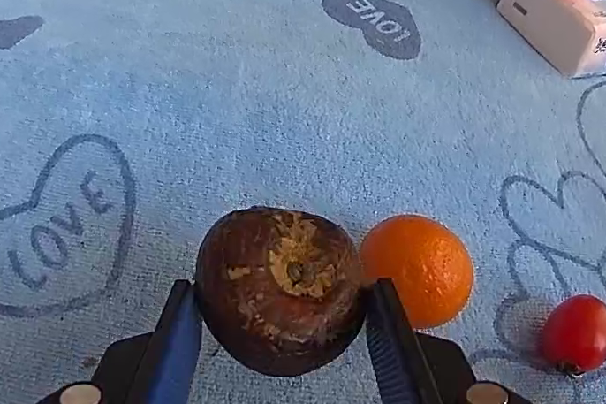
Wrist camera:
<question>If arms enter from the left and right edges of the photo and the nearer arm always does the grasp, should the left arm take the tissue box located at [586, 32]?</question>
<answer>no</answer>
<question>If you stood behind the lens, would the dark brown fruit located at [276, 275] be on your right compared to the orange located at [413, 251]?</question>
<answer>no</answer>
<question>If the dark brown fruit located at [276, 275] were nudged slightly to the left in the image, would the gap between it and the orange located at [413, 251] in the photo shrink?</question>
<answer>no</answer>
